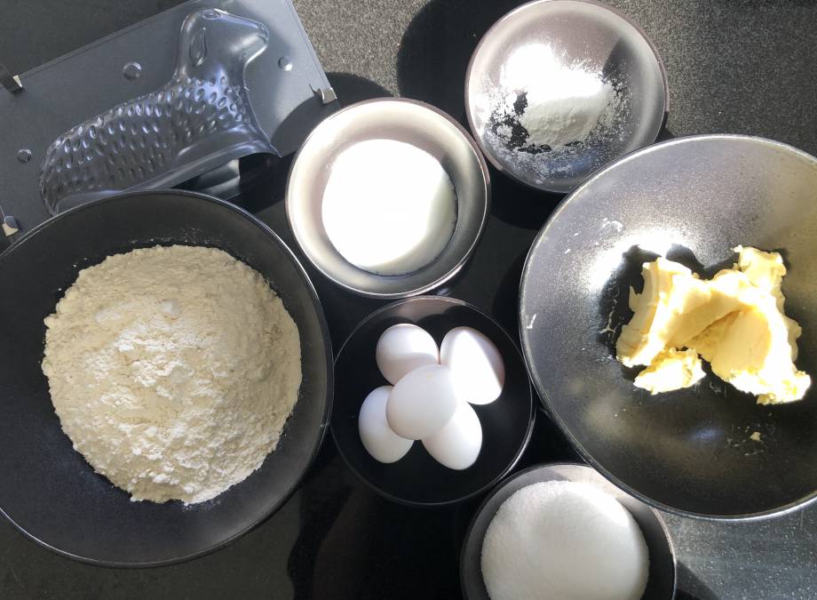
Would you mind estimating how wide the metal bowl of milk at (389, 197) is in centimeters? I'd say 15.0 cm.
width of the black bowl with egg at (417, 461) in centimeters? Approximately 15.0 cm.
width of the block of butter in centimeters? roughly 11.5 cm
